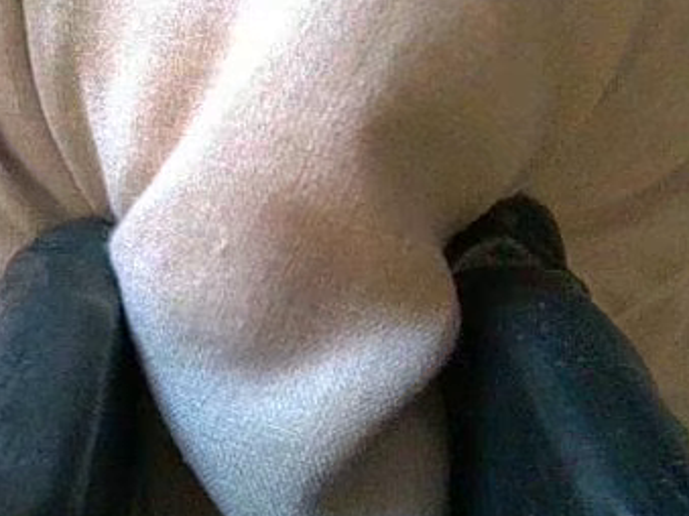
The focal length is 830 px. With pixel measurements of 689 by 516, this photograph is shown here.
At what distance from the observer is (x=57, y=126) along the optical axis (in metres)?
0.077

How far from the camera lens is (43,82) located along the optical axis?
7.6 centimetres

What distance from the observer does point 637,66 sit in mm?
89

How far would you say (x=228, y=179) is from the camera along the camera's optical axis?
6.1 centimetres

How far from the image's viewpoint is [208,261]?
0.061m

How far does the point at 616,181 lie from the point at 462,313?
4.1 centimetres

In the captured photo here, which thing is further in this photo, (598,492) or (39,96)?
(39,96)

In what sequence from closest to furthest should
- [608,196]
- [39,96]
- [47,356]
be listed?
[47,356]
[39,96]
[608,196]

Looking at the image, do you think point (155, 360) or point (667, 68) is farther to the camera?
point (667, 68)

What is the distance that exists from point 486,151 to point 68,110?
0.127 feet

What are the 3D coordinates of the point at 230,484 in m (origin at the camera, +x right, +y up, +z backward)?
(-0.009, -0.018, -0.064)

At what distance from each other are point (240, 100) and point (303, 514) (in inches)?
1.29

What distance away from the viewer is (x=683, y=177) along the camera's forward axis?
0.107 metres

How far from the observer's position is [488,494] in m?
0.067

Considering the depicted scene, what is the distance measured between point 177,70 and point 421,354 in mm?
31

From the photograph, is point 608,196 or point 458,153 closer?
point 458,153

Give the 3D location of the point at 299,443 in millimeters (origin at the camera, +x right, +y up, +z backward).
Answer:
(-4, -14, -62)

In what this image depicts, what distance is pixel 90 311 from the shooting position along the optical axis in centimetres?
6.2

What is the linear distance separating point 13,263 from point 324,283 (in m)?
0.031

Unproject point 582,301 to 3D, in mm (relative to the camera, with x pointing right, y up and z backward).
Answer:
(19, -4, -69)

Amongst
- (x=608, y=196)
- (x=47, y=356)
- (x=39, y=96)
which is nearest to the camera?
(x=47, y=356)

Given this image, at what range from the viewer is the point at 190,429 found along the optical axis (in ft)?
0.214
